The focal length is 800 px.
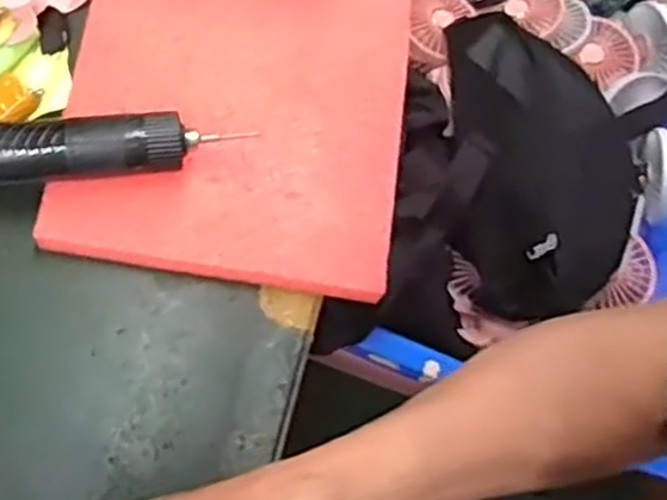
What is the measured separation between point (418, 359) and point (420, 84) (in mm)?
207

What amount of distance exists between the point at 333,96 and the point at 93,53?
145 mm

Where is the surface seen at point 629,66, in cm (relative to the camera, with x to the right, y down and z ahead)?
(27.0, -17.6, 82.1)

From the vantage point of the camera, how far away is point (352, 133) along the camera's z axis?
45.9cm

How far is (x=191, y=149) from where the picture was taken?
17.33 inches

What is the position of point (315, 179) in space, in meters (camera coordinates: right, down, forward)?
(-0.012, -0.040, 0.455)

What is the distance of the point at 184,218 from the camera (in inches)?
17.34

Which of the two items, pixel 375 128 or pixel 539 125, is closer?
pixel 375 128

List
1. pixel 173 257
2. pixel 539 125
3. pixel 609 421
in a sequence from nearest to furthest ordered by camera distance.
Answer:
pixel 609 421
pixel 173 257
pixel 539 125

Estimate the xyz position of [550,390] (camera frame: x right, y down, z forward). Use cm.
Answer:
(9.4, 6.2, 40.1)

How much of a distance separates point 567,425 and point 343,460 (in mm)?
101

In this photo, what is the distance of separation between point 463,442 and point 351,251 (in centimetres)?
12.0

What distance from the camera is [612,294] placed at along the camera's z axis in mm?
748

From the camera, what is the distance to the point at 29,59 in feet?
1.51

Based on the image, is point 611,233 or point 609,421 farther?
point 611,233

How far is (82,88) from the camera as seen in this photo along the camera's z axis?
452 mm

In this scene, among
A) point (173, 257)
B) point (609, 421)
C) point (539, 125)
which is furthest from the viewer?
point (539, 125)

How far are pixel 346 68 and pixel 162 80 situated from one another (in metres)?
0.11

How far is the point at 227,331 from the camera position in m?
0.44

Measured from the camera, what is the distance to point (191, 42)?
46.5 centimetres

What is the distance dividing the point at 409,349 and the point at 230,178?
249 mm

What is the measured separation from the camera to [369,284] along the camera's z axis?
17.90 inches

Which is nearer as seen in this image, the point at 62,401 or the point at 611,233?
the point at 62,401
